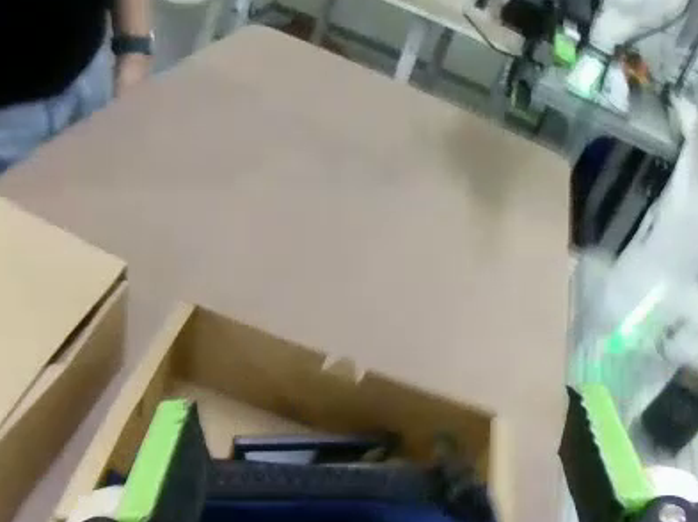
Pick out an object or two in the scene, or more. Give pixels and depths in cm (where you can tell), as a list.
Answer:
- stapler (320, 446)
- box (322, 377): 44.0 cm

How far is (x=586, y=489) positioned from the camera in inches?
4.49

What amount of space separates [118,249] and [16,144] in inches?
9.82

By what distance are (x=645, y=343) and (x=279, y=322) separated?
604mm

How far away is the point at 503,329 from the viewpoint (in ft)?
2.053

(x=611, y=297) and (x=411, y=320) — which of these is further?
(x=611, y=297)

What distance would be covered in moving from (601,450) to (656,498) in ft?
0.059

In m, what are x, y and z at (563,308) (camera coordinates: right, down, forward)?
(0.237, 0.053, 0.684)

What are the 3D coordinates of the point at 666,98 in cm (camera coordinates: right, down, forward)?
(112.4, -57.0, 203.8)

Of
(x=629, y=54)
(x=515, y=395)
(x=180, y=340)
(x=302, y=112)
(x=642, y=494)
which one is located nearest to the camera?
(x=642, y=494)

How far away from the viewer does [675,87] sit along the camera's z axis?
2.127 metres

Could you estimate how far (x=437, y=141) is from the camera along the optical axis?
90.1 cm

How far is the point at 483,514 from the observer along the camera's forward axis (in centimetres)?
33.6

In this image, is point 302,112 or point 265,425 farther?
point 302,112

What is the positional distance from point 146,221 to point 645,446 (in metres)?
0.656

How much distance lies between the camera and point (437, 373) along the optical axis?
21.88 inches

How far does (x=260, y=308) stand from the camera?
0.554m

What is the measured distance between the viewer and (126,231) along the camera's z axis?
1.897ft
